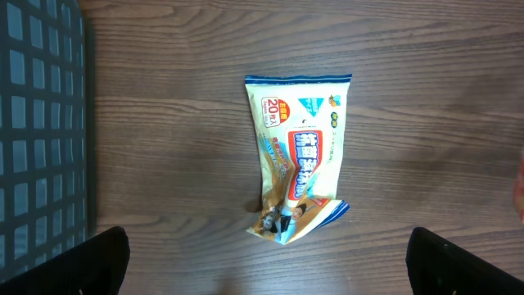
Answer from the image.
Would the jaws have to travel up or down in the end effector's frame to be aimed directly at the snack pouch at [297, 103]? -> It's down in the gripper's frame.
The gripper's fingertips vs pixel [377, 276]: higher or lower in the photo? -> The gripper's fingertips are higher in the photo.
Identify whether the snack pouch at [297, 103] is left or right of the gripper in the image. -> From what I can see, right.
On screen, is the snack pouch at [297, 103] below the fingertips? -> No.
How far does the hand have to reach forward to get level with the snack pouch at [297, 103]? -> 24.7 centimetres or so.
